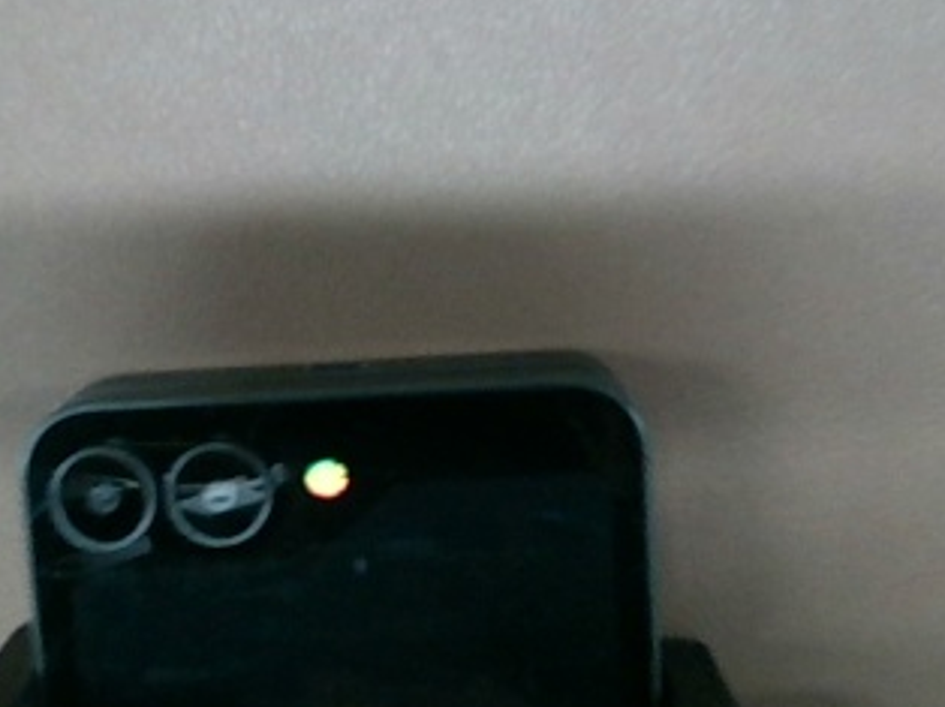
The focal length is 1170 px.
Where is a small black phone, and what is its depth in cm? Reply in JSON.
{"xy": [344, 600], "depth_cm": 13.2}
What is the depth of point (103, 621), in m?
0.133
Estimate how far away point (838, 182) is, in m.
0.137
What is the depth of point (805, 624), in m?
0.142
